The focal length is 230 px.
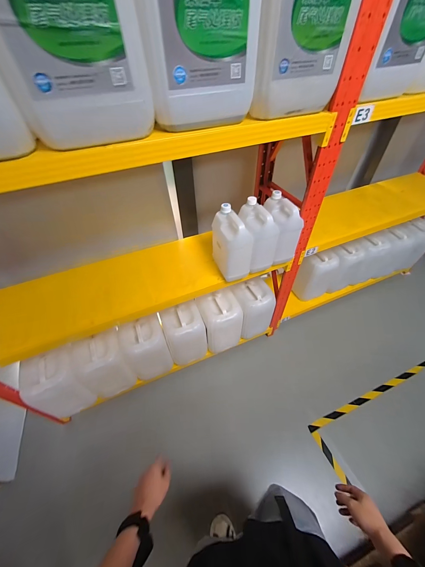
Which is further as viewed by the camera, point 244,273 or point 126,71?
point 244,273

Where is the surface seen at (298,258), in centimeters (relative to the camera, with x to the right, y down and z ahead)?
(46.1, -13.1, 122.0)

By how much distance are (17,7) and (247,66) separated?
0.454 meters

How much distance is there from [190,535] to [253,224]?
5.177ft

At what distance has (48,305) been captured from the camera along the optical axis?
0.933 m

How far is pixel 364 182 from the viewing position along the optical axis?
1751 millimetres

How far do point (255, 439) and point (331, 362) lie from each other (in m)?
1.161

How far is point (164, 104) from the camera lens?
547 millimetres

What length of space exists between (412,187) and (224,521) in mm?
2280

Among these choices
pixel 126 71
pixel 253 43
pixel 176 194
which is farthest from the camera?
pixel 176 194

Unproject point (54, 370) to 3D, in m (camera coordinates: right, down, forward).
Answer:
(-0.763, 0.422, 1.098)

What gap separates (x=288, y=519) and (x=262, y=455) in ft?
3.122

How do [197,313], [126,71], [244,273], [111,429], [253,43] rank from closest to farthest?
[126,71], [253,43], [244,273], [197,313], [111,429]

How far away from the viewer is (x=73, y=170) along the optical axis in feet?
3.618

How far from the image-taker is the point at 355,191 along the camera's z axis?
60.35 inches

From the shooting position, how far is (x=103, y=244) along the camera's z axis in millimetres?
1384

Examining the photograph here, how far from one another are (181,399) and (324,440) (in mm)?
990

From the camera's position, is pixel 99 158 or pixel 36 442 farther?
pixel 36 442

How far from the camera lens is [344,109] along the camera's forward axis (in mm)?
734

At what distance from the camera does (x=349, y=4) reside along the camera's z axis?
1.806 ft

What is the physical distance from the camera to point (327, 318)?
2.228 metres

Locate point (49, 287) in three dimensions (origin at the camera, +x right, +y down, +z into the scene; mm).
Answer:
(-678, 15, 947)

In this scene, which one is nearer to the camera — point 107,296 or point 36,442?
point 107,296
